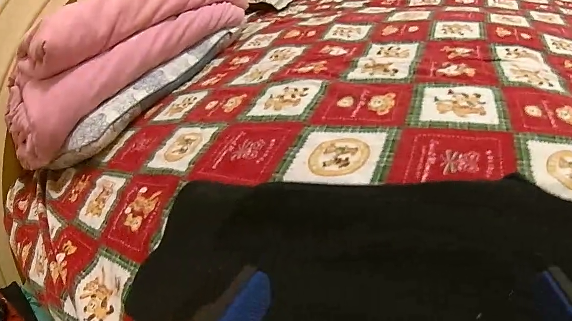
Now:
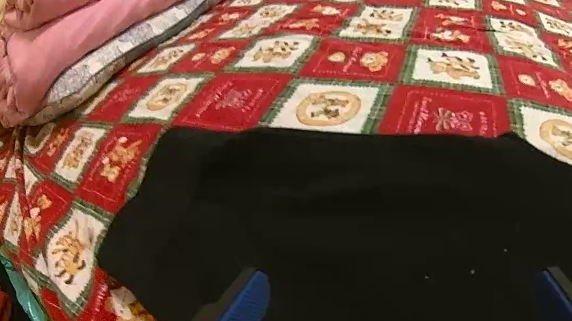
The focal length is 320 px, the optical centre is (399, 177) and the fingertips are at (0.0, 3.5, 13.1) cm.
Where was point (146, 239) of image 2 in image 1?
[172, 290]
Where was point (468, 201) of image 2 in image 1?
[474, 246]
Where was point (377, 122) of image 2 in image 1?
[386, 169]
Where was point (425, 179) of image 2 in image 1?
[432, 228]
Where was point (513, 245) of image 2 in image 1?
[518, 288]
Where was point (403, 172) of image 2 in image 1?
[411, 221]
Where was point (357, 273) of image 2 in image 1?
out of view
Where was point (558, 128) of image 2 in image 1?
[565, 159]
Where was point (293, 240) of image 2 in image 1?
[309, 290]
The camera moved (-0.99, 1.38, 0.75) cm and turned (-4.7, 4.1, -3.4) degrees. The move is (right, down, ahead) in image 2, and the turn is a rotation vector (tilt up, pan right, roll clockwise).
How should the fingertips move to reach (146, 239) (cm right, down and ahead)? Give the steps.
In image 1: (172, 290)
Lens distortion: too large to triangulate
Depth ≈ 15.0 cm
Right of the camera ≈ -15.6 cm
Down from the camera ≈ 3.9 cm
Offset = (right, down, depth) − fingertips = (-15.6, 3.9, 15.0) − (0.0, 3.5, 13.1) = (-15.6, 0.4, 1.9) cm
Between the fingers? no
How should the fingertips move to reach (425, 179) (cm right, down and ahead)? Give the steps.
In image 1: (432, 228)
Lens distortion: small
Corrected for the turn = (432, 228) rotated by (4.7, -4.1, 3.4) degrees = (407, 202)
Parallax in y = 202 − 179 = 23 px
Pixels from centre = 202 − 177 = 25 px
Depth = (focal length × move down − pixels from centre × move ahead) / parallax = (320 × 1.38 − 25 × 0.75) / 23 = (441.6 − 18.75) / 23 = 422.85 / 23 = 18.4 cm
Right of the camera = (x − centre x) × depth / focal length = (425 − 399) × 18.4 / 320 = 1.5 cm
Down from the camera = (y − centre y) × depth / focal length = (179 − 177) × 18.4 / 320 = 0.1 cm
Offset = (right, down, depth) − fingertips = (1.5, 0.1, 18.4) − (0.0, 3.5, 13.1) = (1.5, -3.4, 5.3) cm
Between the fingers? no
